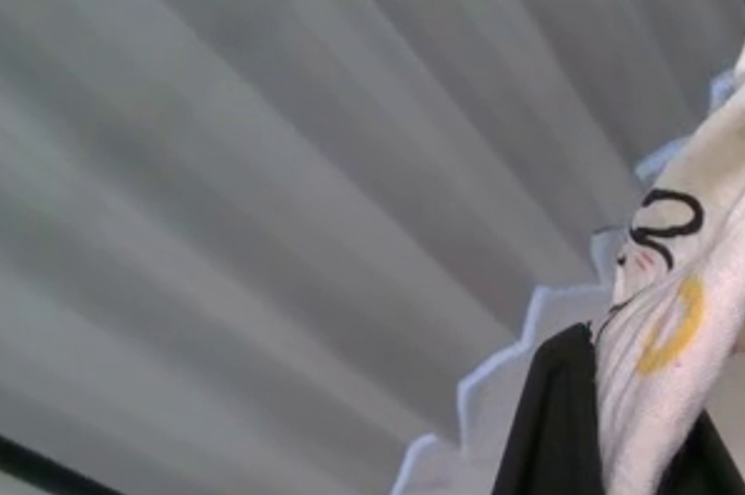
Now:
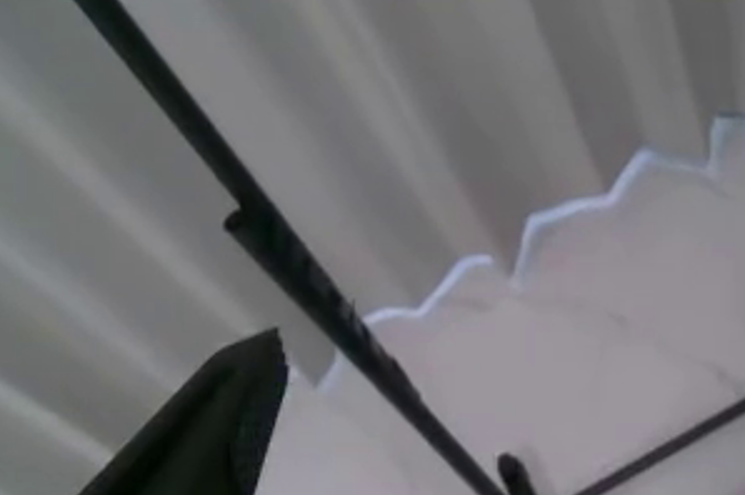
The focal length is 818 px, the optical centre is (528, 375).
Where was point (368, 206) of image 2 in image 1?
[305, 434]
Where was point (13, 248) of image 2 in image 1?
out of view
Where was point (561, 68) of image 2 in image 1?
[436, 252]
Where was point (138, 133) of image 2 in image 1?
[70, 454]
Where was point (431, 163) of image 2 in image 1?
[349, 376]
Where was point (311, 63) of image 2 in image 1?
[209, 335]
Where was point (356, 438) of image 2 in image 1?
out of view
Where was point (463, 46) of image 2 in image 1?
[341, 267]
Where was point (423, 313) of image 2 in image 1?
out of view
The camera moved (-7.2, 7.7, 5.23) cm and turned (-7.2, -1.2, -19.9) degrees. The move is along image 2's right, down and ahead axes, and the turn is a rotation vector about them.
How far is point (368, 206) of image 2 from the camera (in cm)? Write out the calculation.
Same point in image 1: (305, 434)
Lens distortion: small
Corrected for the turn = (305, 434) rotated by (7.2, 1.2, 19.9) degrees = (333, 257)
Disparity in y = 257 - 206 = 51 px
Pixels from centre = 257 - 375 = -118 px
Depth = (focal length · move down - pixels from centre · move ahead) / disparity = (818 · 7.7 - (-118) · 5.23) / 51 = (6298.6 - (-617.14)) / 51 = 6915.74 / 51 = 135.6 cm
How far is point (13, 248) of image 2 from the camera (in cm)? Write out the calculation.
Same point in image 1: out of view, so can't triangulate
Depth by eye ≈ 117.4 cm
